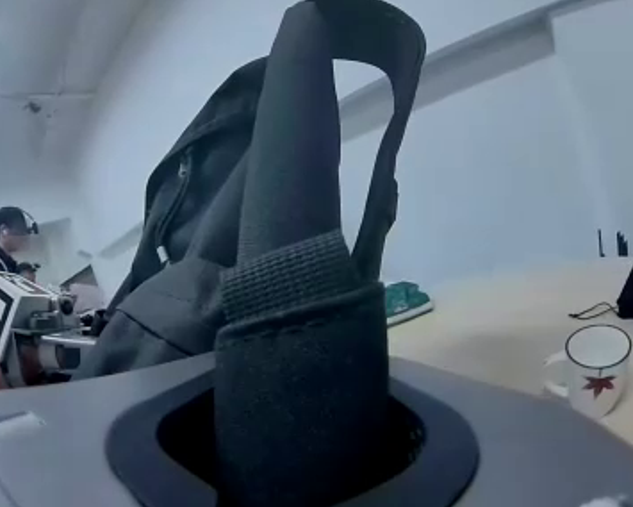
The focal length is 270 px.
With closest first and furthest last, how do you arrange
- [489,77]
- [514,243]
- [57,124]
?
[489,77], [514,243], [57,124]

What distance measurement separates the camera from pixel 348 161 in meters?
1.285

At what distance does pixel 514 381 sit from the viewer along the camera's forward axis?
33.7cm

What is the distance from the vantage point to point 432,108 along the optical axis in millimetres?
1020

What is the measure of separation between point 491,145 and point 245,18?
4.579ft

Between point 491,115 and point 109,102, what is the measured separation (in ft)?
10.056

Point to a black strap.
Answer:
(307, 340)

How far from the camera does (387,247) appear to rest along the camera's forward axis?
4.378 feet

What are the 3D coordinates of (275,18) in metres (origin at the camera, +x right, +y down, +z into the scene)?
(-0.195, -1.159, 1.032)

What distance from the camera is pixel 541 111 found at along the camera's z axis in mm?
817

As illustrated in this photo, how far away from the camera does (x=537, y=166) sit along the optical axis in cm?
90.0

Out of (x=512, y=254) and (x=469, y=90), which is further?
(x=512, y=254)

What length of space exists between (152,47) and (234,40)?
0.939 metres

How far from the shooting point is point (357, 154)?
49.29 inches

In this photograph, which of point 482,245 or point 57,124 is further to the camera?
point 57,124

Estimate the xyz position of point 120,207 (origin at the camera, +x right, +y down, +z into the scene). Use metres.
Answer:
(-1.983, -0.415, 2.312)

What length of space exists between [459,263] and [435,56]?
90.9 centimetres

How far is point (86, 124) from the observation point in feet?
7.593
